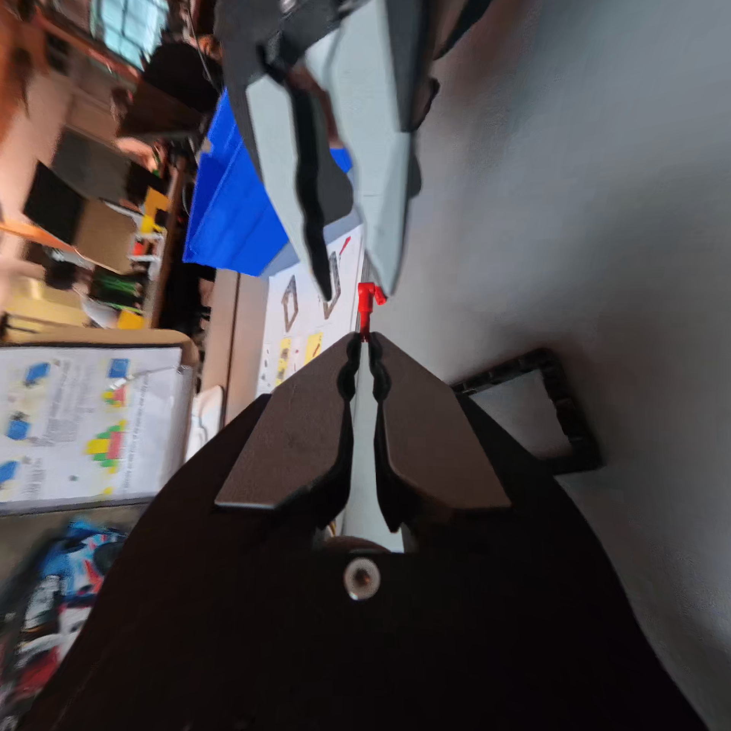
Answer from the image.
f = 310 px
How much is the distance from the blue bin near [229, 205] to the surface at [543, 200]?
~323 mm.

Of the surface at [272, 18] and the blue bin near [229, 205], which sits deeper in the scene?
The blue bin near [229, 205].

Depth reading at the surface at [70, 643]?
~263 mm.

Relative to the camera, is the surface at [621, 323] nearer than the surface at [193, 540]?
Nope.

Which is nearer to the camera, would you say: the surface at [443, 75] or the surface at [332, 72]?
The surface at [332, 72].

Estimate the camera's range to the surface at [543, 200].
~162 mm.

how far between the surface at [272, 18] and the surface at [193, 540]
~182 mm.

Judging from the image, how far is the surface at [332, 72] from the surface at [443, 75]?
~180 mm.

